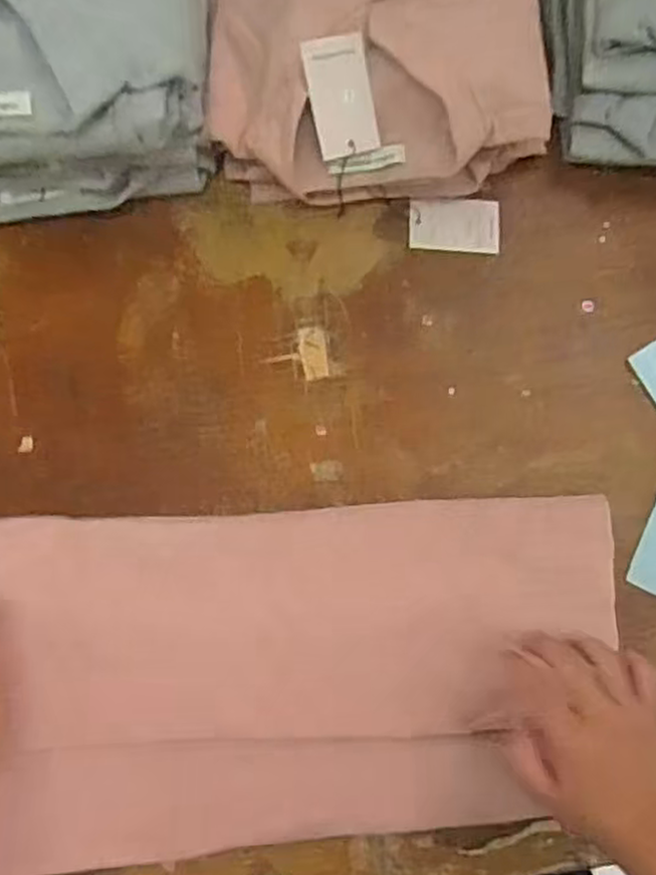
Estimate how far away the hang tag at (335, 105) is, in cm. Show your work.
Edge pixels: (329, 36), (350, 157)
Actual size ≈ 9.5 cm
Size in pixels = √((350 - 329)² + (157 - 36)²) = 123 px
Focal length ≈ 710 px
Depth = focal length · actual size / size in pixels = 710 · 9.5 / 123 = 54.8 cm
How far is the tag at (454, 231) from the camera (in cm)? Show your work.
Edge pixels: (408, 227), (500, 227)
Actual size ≈ 8.1 cm
Size in pixels = 500 - 408 = 92 px
Depth = focal length · actual size / size in pixels = 710 · 8.1 / 92 = 62.5 cm
